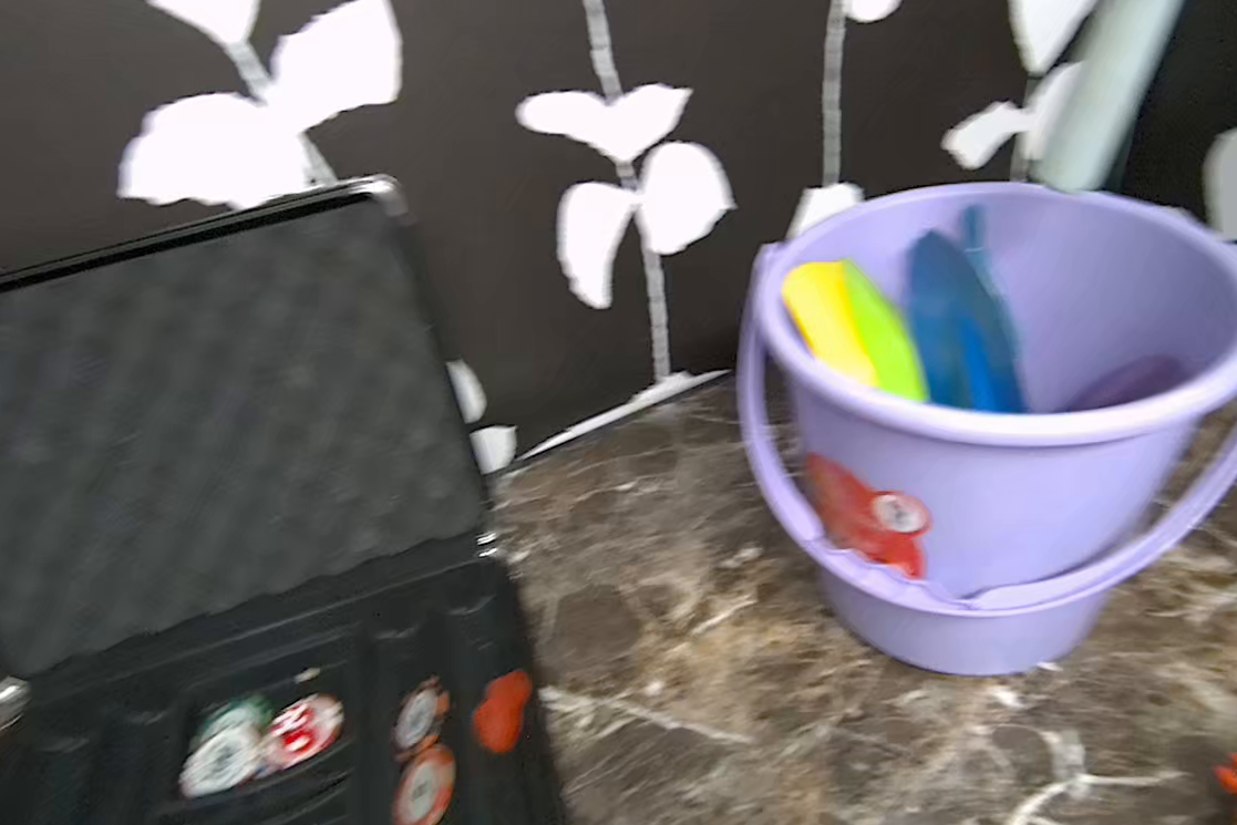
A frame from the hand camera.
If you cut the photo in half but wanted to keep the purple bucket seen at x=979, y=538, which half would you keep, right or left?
Right.

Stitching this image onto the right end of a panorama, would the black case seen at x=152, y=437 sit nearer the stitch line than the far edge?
Yes.

